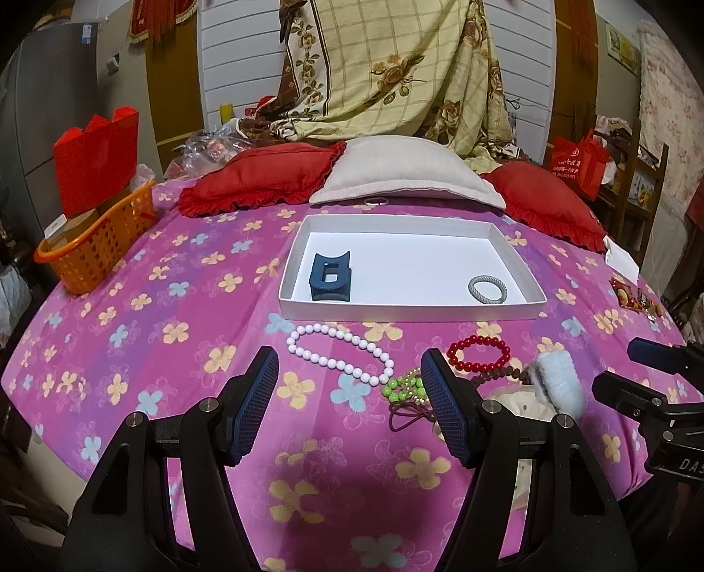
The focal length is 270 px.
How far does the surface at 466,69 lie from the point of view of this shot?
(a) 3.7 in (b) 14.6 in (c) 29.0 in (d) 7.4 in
(c) 29.0 in
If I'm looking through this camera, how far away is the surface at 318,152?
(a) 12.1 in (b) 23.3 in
(b) 23.3 in
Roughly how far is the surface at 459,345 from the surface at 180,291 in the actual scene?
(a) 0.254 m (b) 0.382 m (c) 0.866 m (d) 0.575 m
(b) 0.382 m
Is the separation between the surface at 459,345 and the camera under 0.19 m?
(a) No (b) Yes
(a) No
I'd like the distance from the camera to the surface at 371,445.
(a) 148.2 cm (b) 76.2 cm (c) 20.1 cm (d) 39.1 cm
(c) 20.1 cm
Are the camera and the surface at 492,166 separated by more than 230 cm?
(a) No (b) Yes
(a) No
